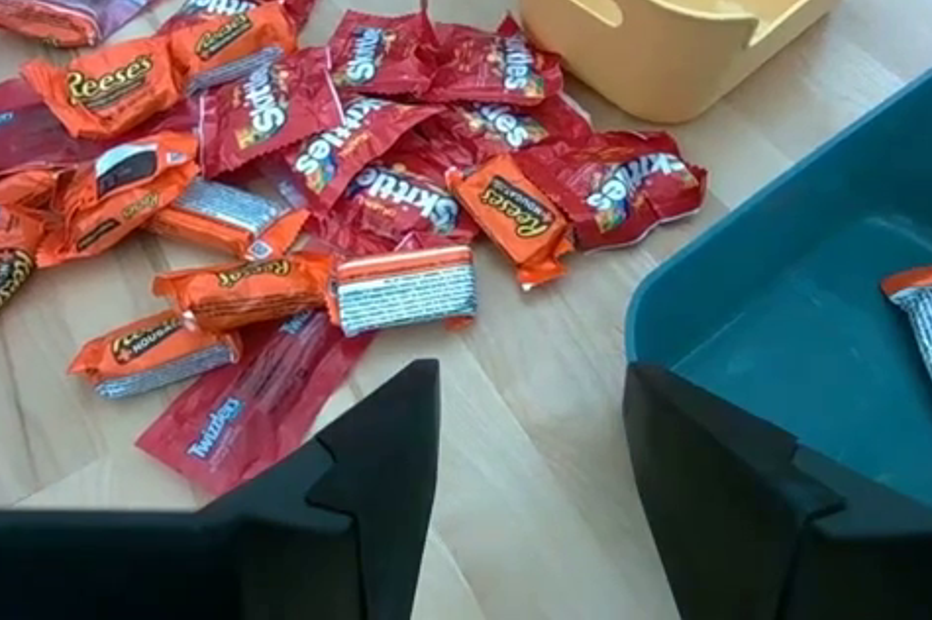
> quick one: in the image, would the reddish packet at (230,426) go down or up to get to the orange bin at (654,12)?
up
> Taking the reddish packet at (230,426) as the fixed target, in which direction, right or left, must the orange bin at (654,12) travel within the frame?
left
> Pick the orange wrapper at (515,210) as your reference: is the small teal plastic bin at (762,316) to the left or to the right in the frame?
right
